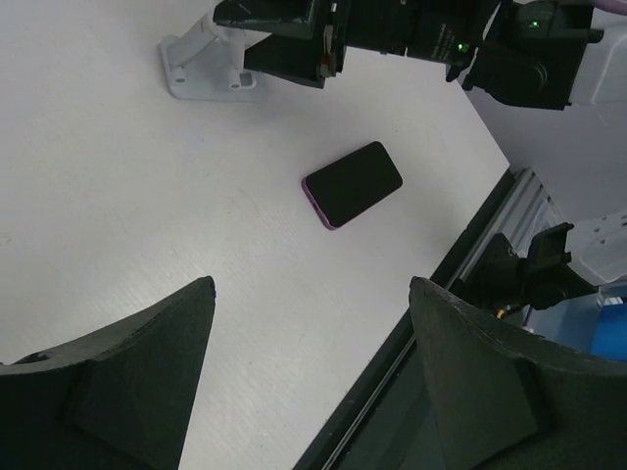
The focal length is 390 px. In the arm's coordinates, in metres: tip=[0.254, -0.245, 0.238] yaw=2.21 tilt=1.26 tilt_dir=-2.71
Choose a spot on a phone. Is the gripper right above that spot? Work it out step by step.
Phone: pixel (356, 181)
Going straight down, the gripper lands at: (173, 329)
Offset right in the picture: about 0.196 m
Offset up in the picture: about 0.188 m
Picture right, in the arm's axes = (cos(yaw), sin(yaw)) = (cos(2.21), sin(2.21)) = (-0.597, 0.803)
Picture up, in the arm's axes = (-sin(yaw), cos(yaw)) = (-0.803, -0.597)
Move = offset right * picture right + offset up * picture up = 0.196 * (-0.597, 0.803) + 0.188 * (-0.803, -0.597) = (-0.268, 0.045) m
Target = tip + move = (0.254, -0.245) + (-0.268, 0.045) = (-0.014, -0.200) m
Distance to move = sqrt((-0.268)^2 + 0.045^2) = 0.272 m
Lined up (within 0.02 m)? 0.272 >= 0.02, so no
